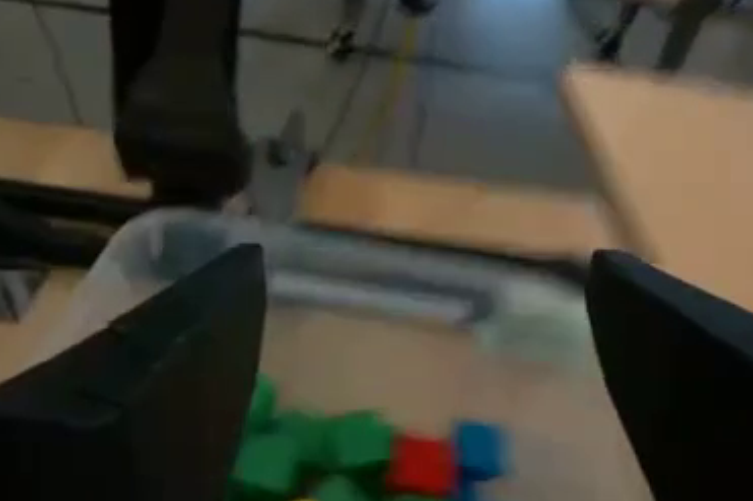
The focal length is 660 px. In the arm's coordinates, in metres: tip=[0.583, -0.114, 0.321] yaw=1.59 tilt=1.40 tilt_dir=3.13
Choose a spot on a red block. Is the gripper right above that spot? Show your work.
Red block: at (423, 465)
Where the gripper would land: below the image
Offset right in the image ≈ 0.061 m
Offset up in the image ≈ 0.138 m
Image right, in the arm's axes = (cos(yaw), sin(yaw)) = (cos(1.59), sin(1.59)) = (-0.019, 1.000)
Image up, in the arm's axes = (-sin(yaw), cos(yaw)) = (-1.000, -0.019)
Move = offset right × image right + offset up × image up = 0.061 × (-0.019, 1.000) + 0.138 × (-1.000, -0.019) = (-0.139, 0.058) m
Target = tip + move = (0.583, -0.114) + (-0.139, 0.058) = (0.444, -0.056) m
Length of the move = √((-0.139)² + 0.058²) = 0.151 m
Lined up (within 0.02 m)? 0.151 ≥ 0.02, so no
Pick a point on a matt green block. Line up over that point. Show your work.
Matt green block: at (360, 428)
Where the gripper would land: below the image
Offset right in the image ≈ 0.026 m
Offset up in the image ≈ 0.155 m
Image right, in the arm's axes = (cos(yaw), sin(yaw)) = (cos(1.59), sin(1.59)) = (-0.019, 1.000)
Image up, in the arm's axes = (-sin(yaw), cos(yaw)) = (-1.000, -0.019)
Move = offset right × image right + offset up × image up = 0.026 × (-0.019, 1.000) + 0.155 × (-1.000, -0.019) = (-0.155, 0.023) m
Target = tip + move = (0.583, -0.114) + (-0.155, 0.023) = (0.428, -0.091) m
Length of the move = √((-0.155)² + 0.023²) = 0.157 m
Lined up already (within 0.02 m)? 0.157 ≥ 0.02, so no
